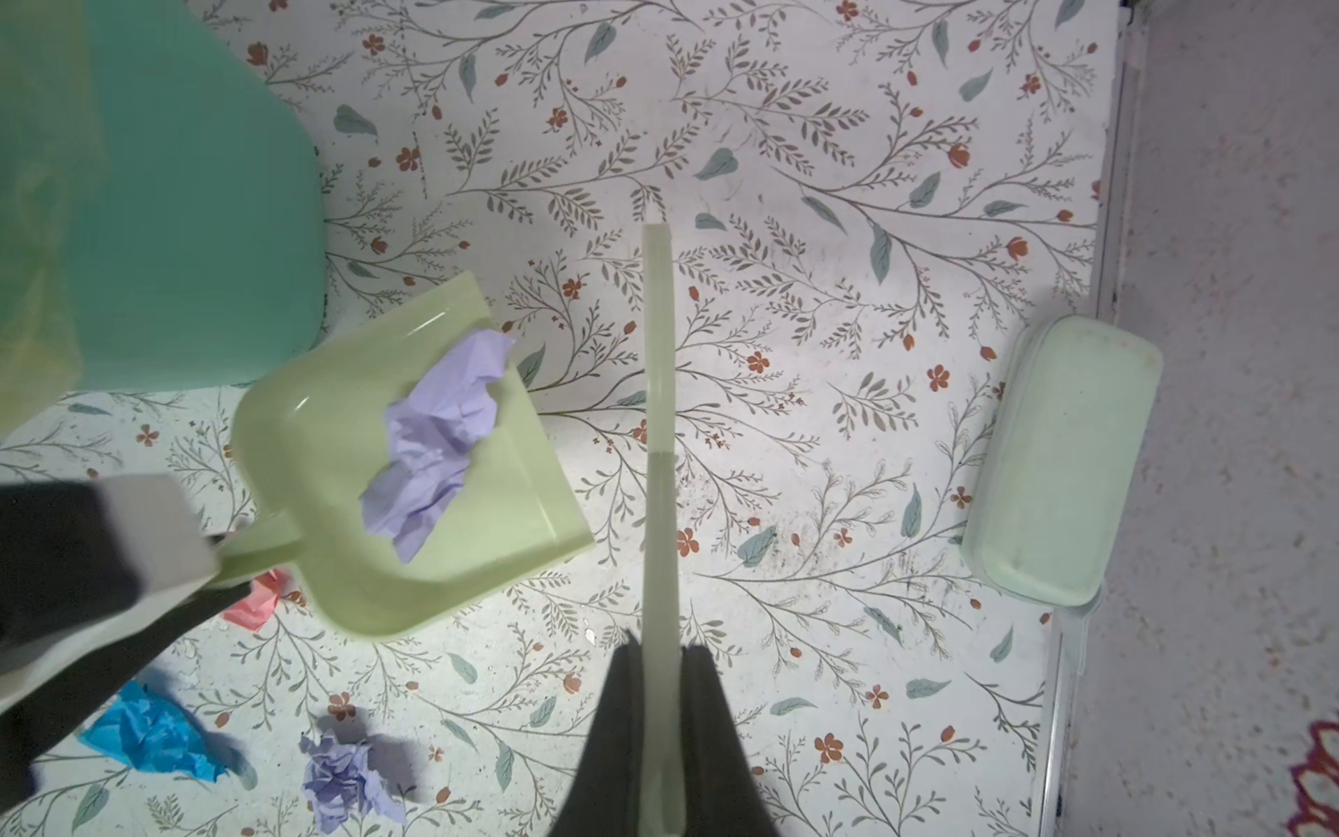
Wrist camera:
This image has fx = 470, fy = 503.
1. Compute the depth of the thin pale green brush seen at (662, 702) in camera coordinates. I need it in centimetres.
7.8cm.
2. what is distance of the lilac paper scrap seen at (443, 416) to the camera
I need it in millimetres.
209mm.
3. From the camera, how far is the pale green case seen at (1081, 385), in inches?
11.3in.
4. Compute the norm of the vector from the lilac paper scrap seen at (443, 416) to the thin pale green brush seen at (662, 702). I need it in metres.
0.169m.
